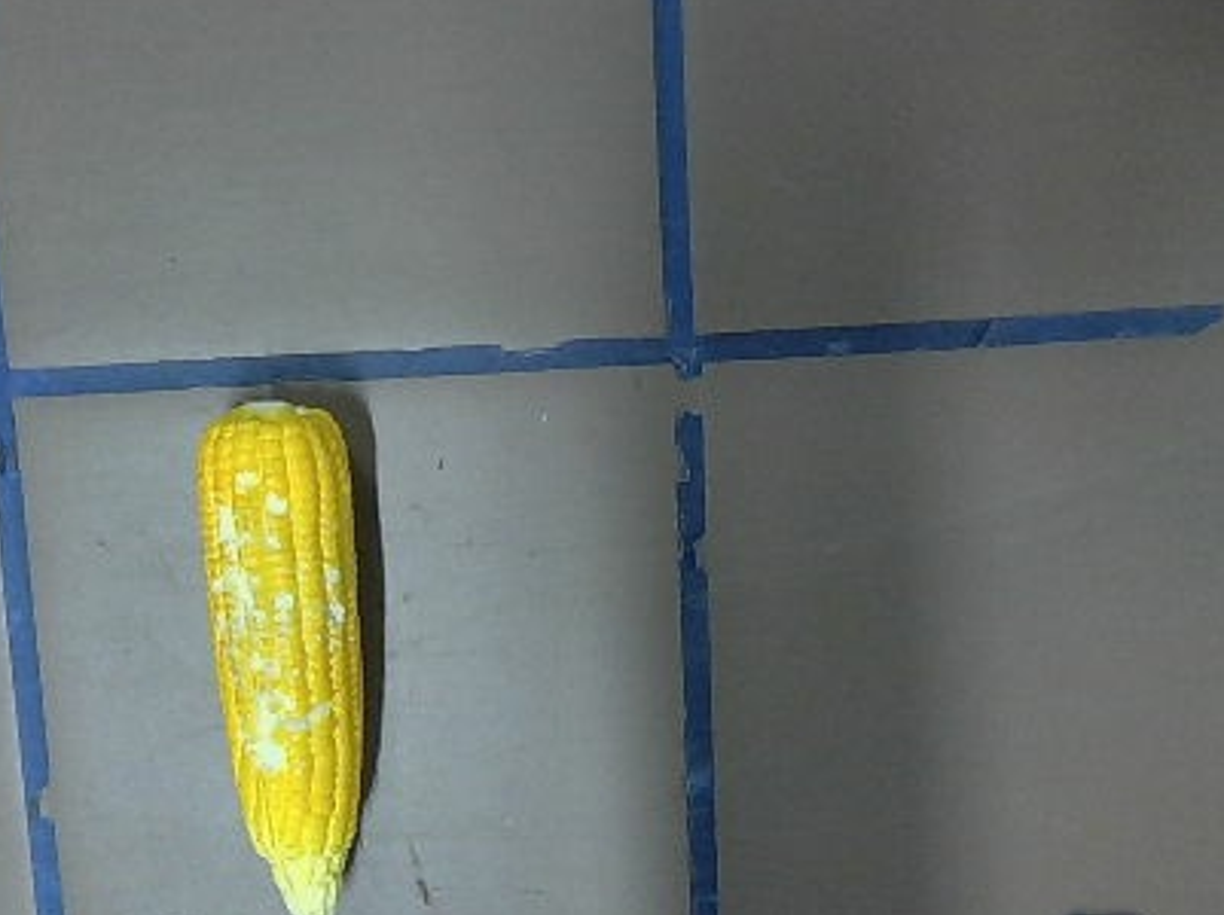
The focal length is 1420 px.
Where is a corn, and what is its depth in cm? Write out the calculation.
Position in the image: (273, 477)
Endpoints: (219, 669), (359, 659)
Size in pixels = sqrt((359 - 219)^2 + (669 - 659)^2) = 140 px
True size ≈ 4.5 cm
Distance from the camera = focal length * true size / size in pixels = 1420 * 4.5 / 140 = 45.6 cm
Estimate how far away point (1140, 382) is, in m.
0.482
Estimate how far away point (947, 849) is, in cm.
50.8
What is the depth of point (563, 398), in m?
0.485
